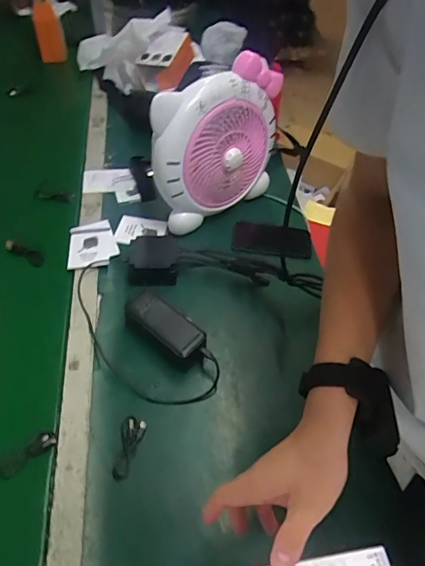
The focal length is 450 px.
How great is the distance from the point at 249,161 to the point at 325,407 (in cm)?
53.9

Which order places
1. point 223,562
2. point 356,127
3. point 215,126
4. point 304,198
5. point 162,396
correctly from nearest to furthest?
point 356,127, point 223,562, point 162,396, point 215,126, point 304,198

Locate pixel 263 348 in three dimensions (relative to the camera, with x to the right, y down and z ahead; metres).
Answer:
(0.079, 0.101, 0.696)

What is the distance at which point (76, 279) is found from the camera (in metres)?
0.753

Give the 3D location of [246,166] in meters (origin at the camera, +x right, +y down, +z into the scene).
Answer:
(0.062, -0.213, 0.815)

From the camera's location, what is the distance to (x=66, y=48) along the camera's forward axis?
3.889ft

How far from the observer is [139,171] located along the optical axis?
945 mm

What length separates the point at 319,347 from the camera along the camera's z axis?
1.350 ft

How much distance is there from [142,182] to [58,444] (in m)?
0.548

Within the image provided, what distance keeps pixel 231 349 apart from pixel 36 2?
990mm

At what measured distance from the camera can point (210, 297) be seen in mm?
756

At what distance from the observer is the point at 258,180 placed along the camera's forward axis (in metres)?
0.862

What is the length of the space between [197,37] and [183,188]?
0.628m

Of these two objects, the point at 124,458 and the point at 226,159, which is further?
the point at 226,159

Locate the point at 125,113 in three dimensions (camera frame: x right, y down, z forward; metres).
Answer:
(-0.203, -0.395, 1.042)

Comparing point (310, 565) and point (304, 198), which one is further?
point (304, 198)

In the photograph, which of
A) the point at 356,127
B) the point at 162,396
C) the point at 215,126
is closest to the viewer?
the point at 356,127

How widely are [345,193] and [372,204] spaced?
0.028 metres

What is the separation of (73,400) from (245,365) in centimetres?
25.2

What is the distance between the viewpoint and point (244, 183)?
0.837 metres

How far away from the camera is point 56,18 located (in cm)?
111.3

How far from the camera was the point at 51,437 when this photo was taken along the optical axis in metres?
0.591
